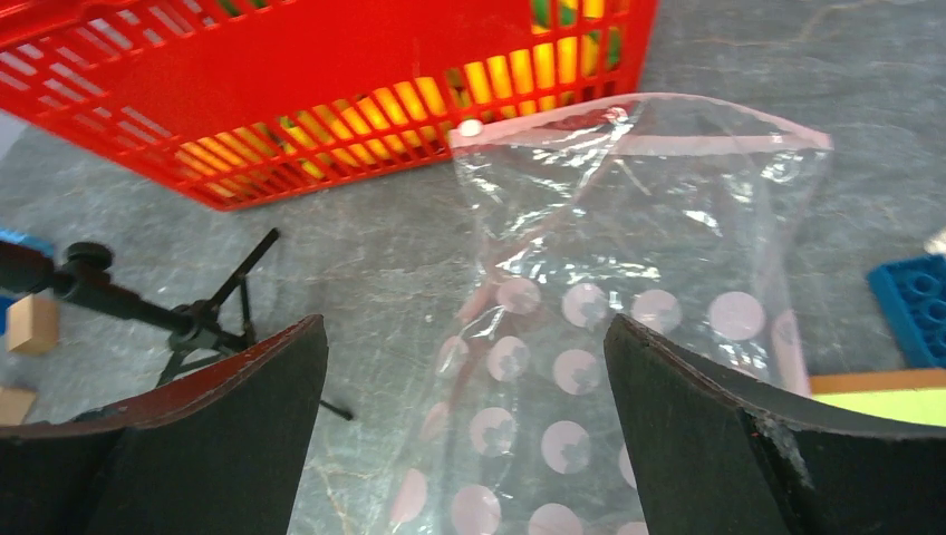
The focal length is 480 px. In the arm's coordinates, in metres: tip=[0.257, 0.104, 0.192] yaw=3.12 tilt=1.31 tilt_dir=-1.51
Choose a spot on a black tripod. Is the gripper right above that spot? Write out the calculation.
Black tripod: at (80, 281)
Spot straight below the gripper: (530, 391)
Offset right in the picture ~ -0.227 m
Offset up in the picture ~ 0.052 m
Picture right, in the arm's axes = (cos(yaw), sin(yaw)) = (cos(3.12), sin(3.12)) = (-1.000, 0.022)
Picture up, in the arm's axes = (-sin(yaw), cos(yaw)) = (-0.022, -1.000)
Move = offset right * picture right + offset up * picture up = -0.227 * (-1.000, 0.022) + 0.052 * (-0.022, -1.000) = (0.226, -0.057) m
New position = tip + move = (0.257, 0.104) + (0.226, -0.057) = (0.483, 0.047) m
Distance to move = sqrt(0.226**2 + (-0.057)**2) = 0.233 m
Lined up (within 0.02 m)? 0.233 >= 0.02, so no
